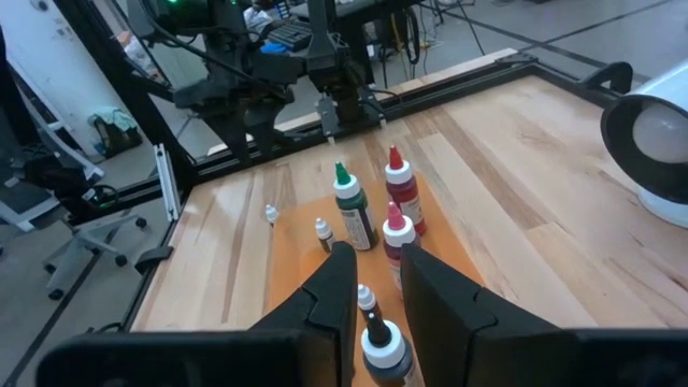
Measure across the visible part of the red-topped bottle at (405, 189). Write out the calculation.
True size ≈ 3.2 cm
Endpoints: (389, 194), (417, 187)
Size in the image = sqrt((417 - 389)^2 + (194 - 187)^2) = 29 px
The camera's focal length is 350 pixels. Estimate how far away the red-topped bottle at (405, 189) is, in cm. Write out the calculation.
Depth = focal length * true size / size in the image = 350 * 3.2 / 29 = 38.6 cm
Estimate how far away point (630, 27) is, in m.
2.817
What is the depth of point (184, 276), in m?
0.500
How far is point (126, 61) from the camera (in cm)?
59.0
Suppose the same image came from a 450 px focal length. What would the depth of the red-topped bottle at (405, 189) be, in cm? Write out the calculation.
Depth = focal length * true size / size in the image = 450 * 3.2 / 29 = 49.7 cm
